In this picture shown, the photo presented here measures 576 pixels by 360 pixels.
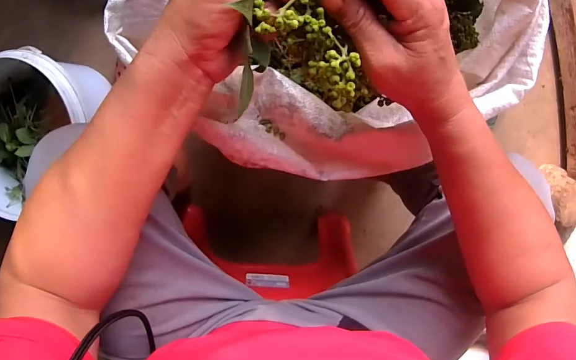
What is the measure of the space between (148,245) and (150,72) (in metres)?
0.180

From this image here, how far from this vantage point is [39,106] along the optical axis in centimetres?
51.2

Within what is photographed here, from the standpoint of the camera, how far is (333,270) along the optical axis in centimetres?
60.5

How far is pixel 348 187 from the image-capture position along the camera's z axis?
80.2cm

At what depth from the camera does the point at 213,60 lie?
23.3cm

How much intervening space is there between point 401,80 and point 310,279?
40.8cm

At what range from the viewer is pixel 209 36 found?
213mm

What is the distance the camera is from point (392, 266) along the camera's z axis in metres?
0.408

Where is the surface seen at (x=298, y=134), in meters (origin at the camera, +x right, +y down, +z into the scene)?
(0.009, -0.041, 0.341)

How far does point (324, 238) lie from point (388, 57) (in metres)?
0.526

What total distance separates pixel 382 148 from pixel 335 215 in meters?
0.460

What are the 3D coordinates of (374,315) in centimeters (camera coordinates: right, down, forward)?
(9.9, 15.6, 40.9)

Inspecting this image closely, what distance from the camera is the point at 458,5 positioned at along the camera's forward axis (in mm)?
387

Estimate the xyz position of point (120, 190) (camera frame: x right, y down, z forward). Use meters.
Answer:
(-0.111, 0.009, 0.236)

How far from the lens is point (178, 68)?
0.728ft

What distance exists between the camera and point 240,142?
322 millimetres
